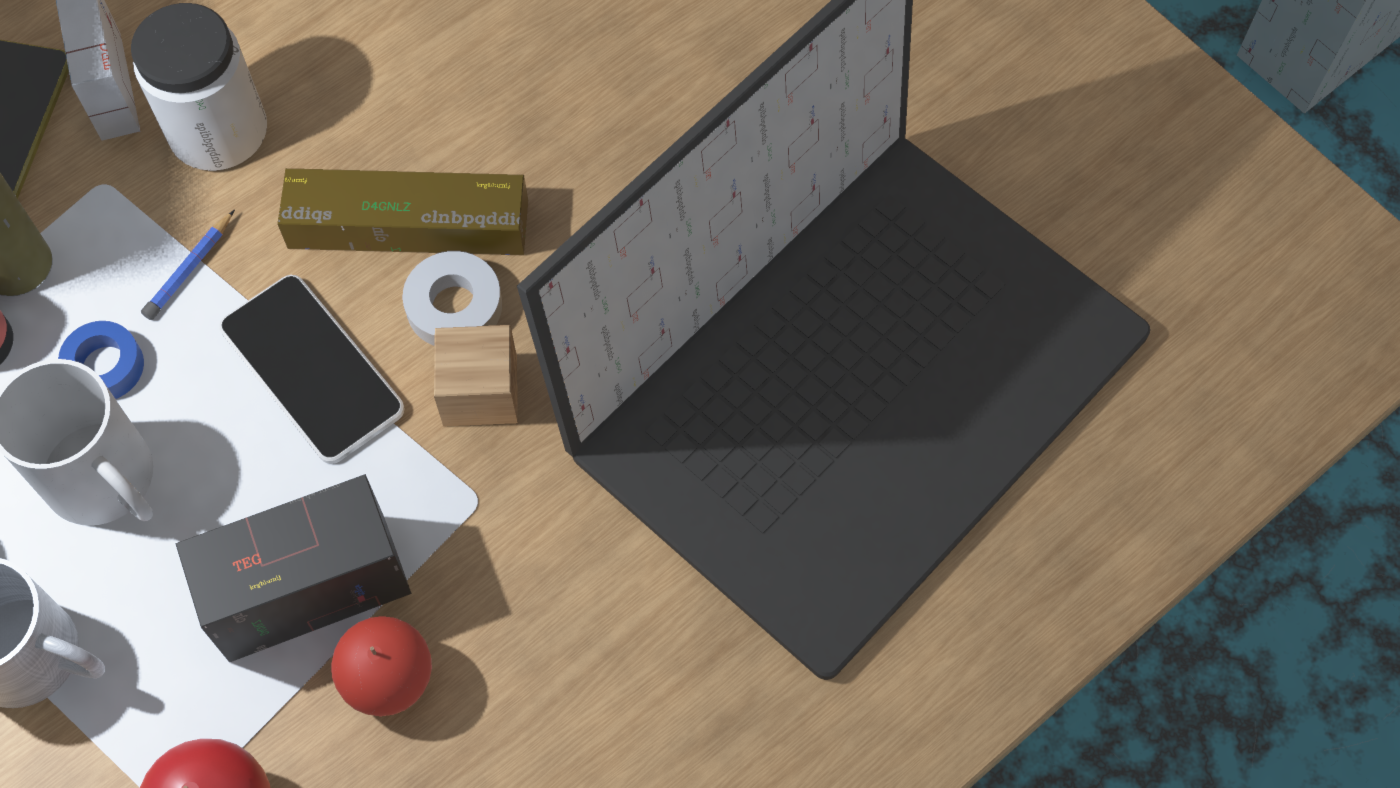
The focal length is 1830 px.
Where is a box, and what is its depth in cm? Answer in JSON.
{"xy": [292, 569], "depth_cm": 116.4}
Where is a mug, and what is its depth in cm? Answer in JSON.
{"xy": [41, 644], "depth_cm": 115.0}
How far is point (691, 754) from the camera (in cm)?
119.6
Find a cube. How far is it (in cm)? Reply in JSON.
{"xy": [475, 375], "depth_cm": 125.2}
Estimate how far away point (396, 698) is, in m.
1.17
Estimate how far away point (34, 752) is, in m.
1.20
